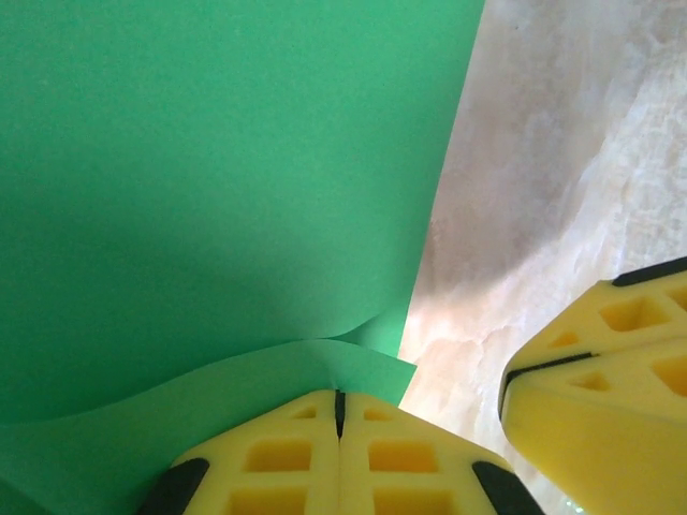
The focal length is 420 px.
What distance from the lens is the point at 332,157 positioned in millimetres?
81

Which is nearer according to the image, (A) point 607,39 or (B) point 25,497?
(B) point 25,497

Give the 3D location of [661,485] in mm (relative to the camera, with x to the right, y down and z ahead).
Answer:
(50, 34, 64)

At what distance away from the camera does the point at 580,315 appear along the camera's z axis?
9.0cm

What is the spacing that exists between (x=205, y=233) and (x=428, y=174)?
0.058 meters

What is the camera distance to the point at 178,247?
0.065 m

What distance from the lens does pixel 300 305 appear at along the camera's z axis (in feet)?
0.274

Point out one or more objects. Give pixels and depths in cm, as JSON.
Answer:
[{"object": "sheet", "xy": [215, 160], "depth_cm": 6.6}]

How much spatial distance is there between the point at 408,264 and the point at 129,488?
0.073 metres

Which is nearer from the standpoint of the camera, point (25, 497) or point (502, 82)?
point (25, 497)

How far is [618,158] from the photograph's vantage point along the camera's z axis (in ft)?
0.626

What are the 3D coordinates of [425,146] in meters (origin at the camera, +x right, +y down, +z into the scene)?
(0.021, -0.027, 0.100)

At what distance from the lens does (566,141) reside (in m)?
0.151

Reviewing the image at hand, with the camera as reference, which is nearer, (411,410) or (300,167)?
(300,167)

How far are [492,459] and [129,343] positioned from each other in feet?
0.190

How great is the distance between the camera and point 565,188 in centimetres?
15.8

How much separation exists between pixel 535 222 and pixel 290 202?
10.5 centimetres

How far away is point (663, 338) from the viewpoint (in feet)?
0.249
